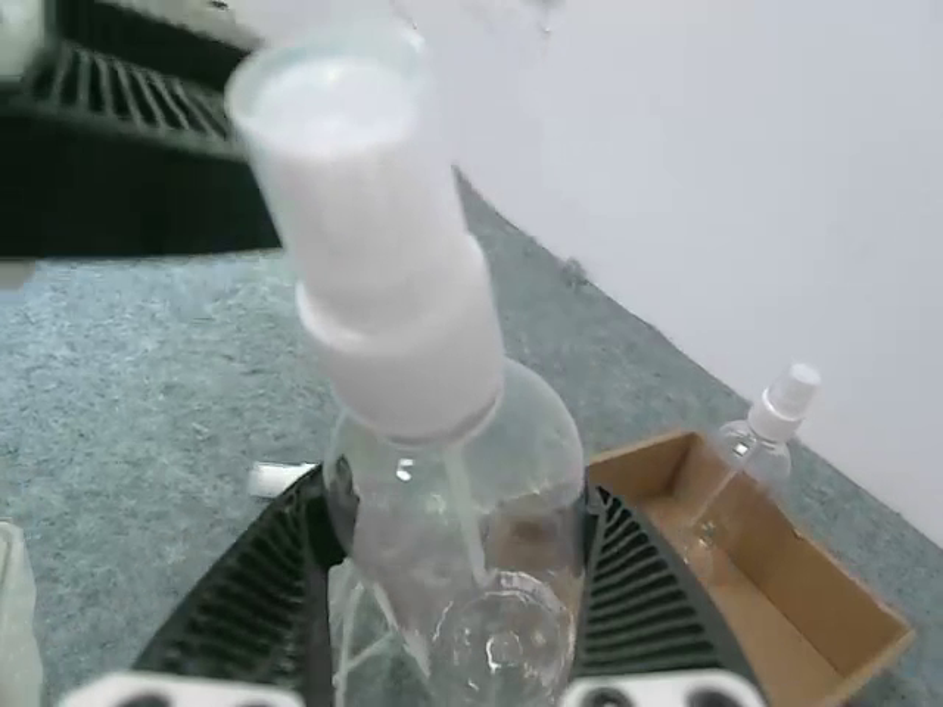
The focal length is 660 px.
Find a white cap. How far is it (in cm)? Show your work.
Position in the image: (781, 408)
Edge pixels: (760, 436), (812, 367)
Apparent span = sqrt((812 - 760)**2 + (436 - 367)**2) = 86 px
Actual span ~ 4.2 cm
Distance from the camera = focal length * actual span / apparent span = 660 * 4.2 / 86 = 32.2 cm
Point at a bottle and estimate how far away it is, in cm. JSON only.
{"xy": [457, 477], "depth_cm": 10.5}
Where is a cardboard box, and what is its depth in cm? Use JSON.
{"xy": [817, 634], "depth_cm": 35.7}
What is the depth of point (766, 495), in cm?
36.7
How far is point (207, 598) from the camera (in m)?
0.089
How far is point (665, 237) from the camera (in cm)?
57.7
